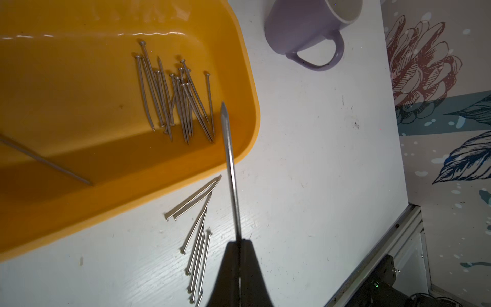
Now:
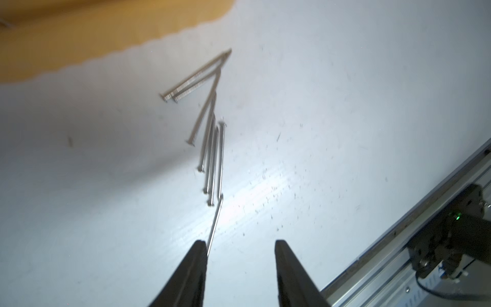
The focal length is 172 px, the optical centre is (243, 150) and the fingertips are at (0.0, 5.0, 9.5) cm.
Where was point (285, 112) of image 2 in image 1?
[256, 217]
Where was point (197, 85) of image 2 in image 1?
[193, 204]
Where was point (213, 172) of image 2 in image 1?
[197, 272]
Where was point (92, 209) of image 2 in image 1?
out of view
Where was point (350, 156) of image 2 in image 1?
[302, 244]
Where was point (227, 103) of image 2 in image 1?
[214, 215]
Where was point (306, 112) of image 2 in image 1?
[272, 214]
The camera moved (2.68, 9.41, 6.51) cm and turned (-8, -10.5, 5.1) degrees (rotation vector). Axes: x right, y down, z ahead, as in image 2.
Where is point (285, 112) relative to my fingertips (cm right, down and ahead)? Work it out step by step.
Match in image 1: (256, 217)
Lens distortion: small, but non-square pixels can throw off triangulation
Depth ≈ 19.7 cm
Right of the camera ≈ 4.8 cm
Down from the camera ≈ -4.0 cm
From the fingertips = (right, down, depth) − fingertips = (4.8, -4.0, 19.7) − (0.0, 5.0, 9.5) = (4.8, -9.0, 10.2) cm
Between the fingers? no
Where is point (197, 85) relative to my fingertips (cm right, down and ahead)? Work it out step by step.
Match in image 1: (193, 204)
Lens distortion: small, but non-square pixels can throw off triangulation
Depth ≈ 16.5 cm
Right of the camera ≈ -4.4 cm
Down from the camera ≈ -5.8 cm
From the fingertips = (right, down, depth) − fingertips = (-4.4, -5.8, 16.5) − (0.0, 5.0, 9.5) = (-4.4, -10.8, 7.0) cm
Between the fingers? no
